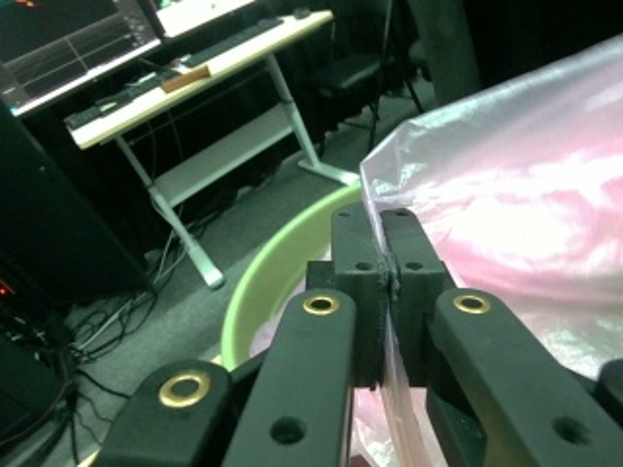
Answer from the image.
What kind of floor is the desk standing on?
The desk stands on a dark grey floor that looks like carpet.
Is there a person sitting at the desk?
No, nobody is sitting at the desk.
What depth would a depth sensor at the camera report for point (267, 232)?
192.5 cm.
Work out which of point (384, 347) and the bin at (275, 283) is closer to the camera.
Point (384, 347).
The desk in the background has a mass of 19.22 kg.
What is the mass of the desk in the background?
The desk has a mass of 19.22 kg.
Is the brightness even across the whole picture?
No, the plastic on the right is very bright while much of the background is dark.
How far is point (2, 362) from where the picture was taken?
127.2 cm.
